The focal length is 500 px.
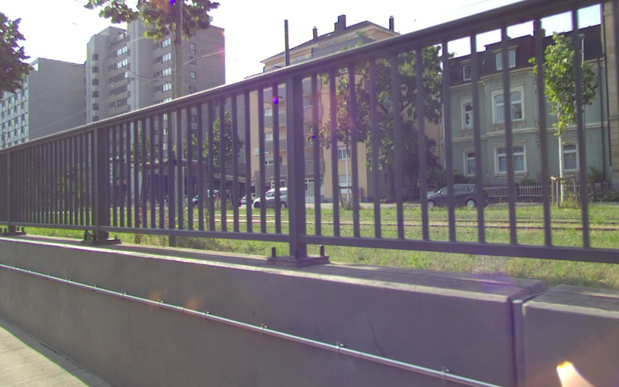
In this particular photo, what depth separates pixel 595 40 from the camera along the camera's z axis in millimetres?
1595

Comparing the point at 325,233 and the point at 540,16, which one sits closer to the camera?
the point at 540,16

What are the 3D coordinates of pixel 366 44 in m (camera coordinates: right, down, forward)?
(0.25, -0.61, 2.05)

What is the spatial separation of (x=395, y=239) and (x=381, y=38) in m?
5.16

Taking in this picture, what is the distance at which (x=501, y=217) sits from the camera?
1185 centimetres

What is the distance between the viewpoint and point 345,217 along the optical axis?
47.8 ft

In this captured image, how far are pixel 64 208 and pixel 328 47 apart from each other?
363cm

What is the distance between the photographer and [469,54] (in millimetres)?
1797

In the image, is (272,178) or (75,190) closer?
(272,178)

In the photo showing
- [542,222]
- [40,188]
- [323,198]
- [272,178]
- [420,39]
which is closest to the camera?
[420,39]

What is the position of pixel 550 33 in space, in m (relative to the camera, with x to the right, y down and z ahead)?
(0.85, -0.54, 1.64)

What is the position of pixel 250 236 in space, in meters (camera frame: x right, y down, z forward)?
(-0.87, 0.64, 7.78)

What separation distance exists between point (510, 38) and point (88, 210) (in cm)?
392

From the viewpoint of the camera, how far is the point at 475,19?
1.79 metres

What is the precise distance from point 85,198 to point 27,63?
36.6 ft

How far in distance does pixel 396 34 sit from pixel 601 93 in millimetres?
825

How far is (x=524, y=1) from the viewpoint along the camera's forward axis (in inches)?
66.4

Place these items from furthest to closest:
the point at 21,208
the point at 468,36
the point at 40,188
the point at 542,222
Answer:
the point at 542,222 → the point at 21,208 → the point at 40,188 → the point at 468,36

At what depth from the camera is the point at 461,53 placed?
1.94m

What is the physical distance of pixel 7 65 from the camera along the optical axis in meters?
13.3

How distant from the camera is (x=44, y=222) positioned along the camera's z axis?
518 cm

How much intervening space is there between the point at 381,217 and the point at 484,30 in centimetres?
1245

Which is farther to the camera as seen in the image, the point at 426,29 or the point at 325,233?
the point at 325,233
